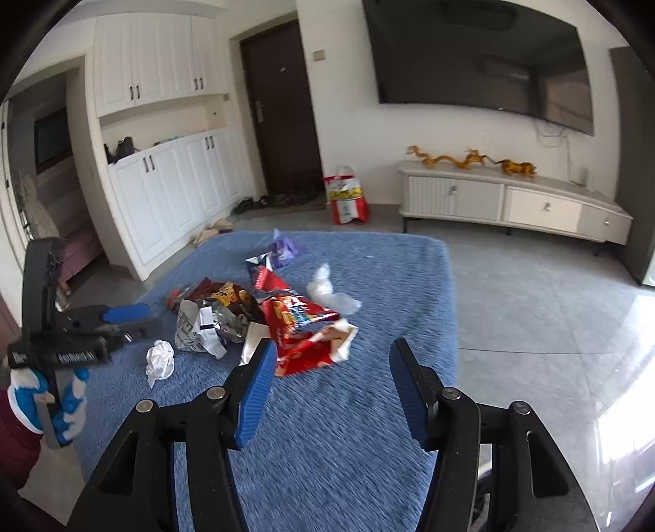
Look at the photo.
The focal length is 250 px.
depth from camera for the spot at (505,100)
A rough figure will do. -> About 98 cm.
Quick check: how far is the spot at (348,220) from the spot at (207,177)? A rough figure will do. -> About 149 cm.
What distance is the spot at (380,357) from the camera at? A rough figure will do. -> About 27 cm.
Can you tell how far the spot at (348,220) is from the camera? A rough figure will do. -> About 172 cm.
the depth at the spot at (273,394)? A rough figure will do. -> About 24 cm.
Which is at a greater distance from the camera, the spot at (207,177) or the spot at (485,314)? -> The spot at (207,177).
